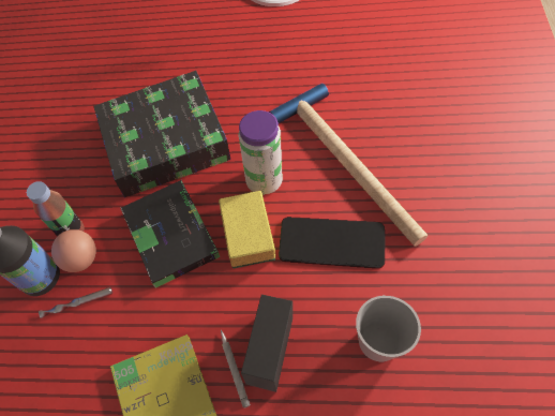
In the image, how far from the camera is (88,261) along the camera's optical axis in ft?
2.46

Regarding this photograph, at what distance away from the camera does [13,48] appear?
103.9 cm

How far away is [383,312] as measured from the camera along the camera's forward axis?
0.70 m

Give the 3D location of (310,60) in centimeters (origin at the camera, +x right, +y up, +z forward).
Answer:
(6.0, 27.9, 98.2)

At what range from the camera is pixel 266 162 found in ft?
2.48

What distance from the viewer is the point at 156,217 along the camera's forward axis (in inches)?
31.43

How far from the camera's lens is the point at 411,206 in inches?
32.29

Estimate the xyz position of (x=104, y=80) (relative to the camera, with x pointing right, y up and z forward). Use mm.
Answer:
(-343, 252, 981)

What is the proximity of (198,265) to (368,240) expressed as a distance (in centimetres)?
26.0

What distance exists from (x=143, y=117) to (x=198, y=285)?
310mm

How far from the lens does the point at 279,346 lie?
640mm

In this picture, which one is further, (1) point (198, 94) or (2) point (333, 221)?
(1) point (198, 94)

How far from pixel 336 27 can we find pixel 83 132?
0.53 meters

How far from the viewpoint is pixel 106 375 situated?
70.0cm

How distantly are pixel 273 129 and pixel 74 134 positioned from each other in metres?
0.42
